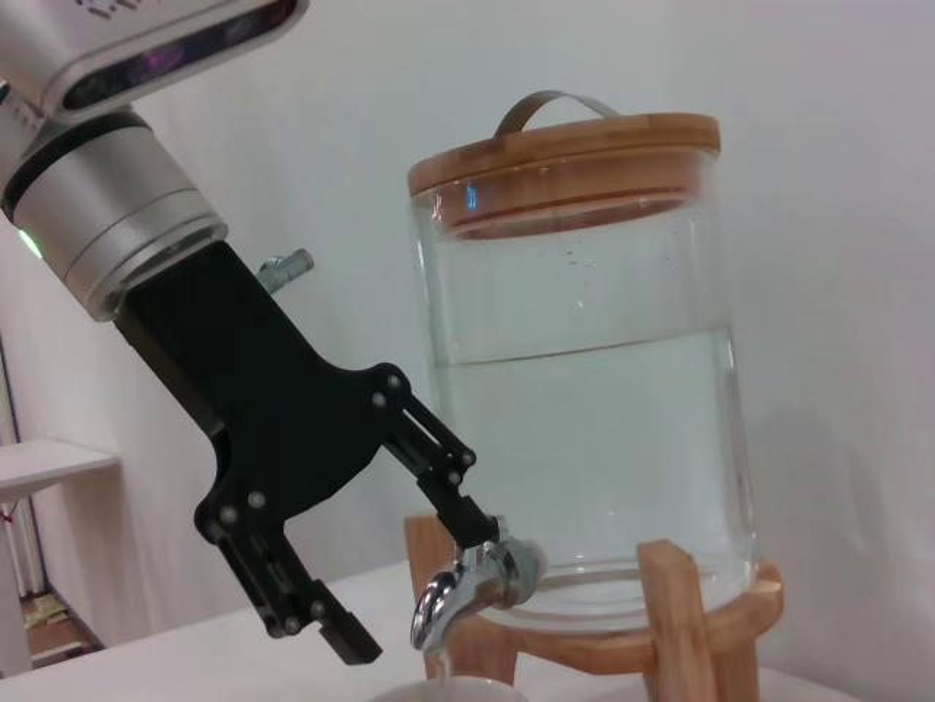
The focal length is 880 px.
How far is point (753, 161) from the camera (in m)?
0.533
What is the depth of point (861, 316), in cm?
49.0
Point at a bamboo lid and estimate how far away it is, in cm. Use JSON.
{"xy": [563, 167], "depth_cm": 37.9}
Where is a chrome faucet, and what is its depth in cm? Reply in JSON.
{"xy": [465, 579], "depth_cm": 39.1}
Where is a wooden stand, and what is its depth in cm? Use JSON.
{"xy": [671, 616], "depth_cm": 36.1}
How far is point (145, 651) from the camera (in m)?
0.773
